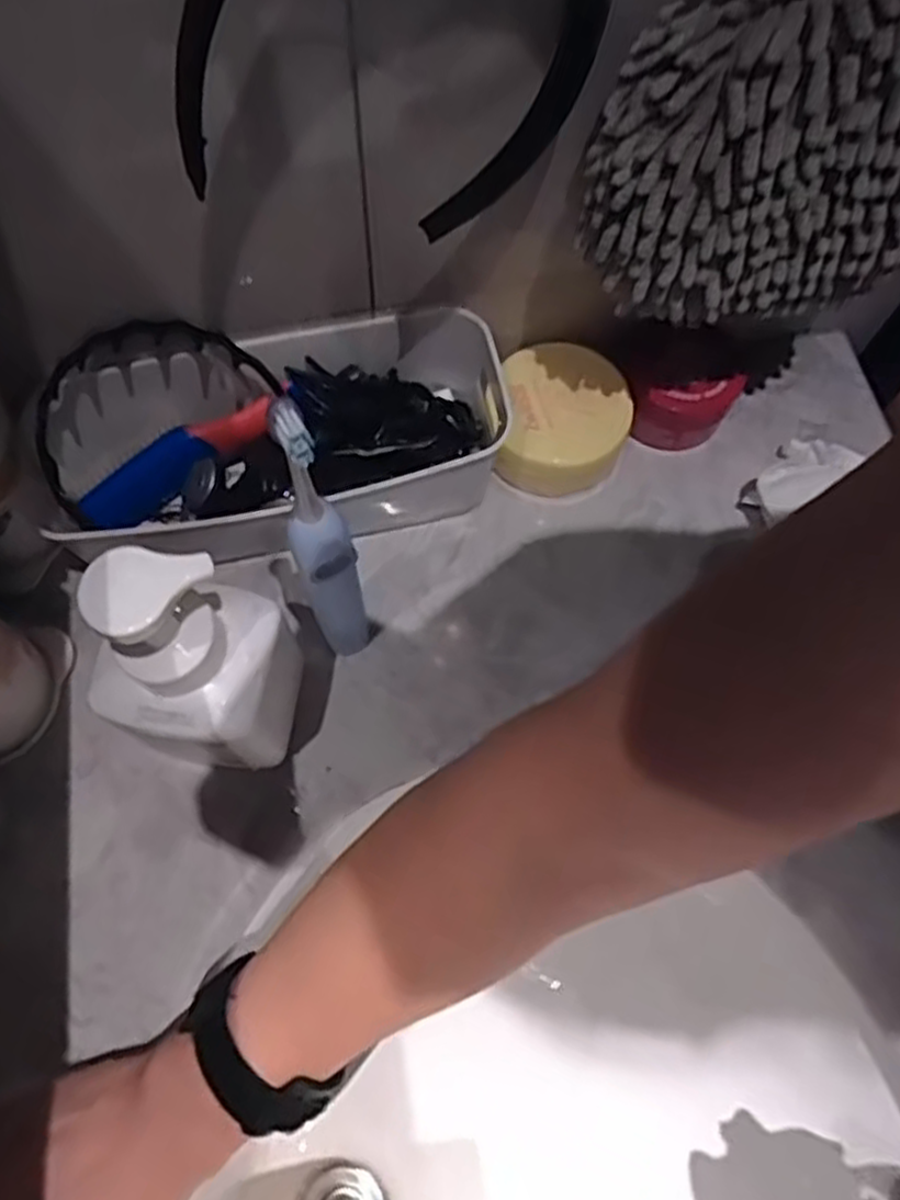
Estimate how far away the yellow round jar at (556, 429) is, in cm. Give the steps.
Opposite edges: (563, 342), (563, 497)
Real size ≈ 9.5 cm
Apparent size = 497 - 342 = 155 px
Focal length ≈ 840 px
Distance from the camera = focal length × real size / apparent size = 840 × 9.5 / 155 = 51.5 cm
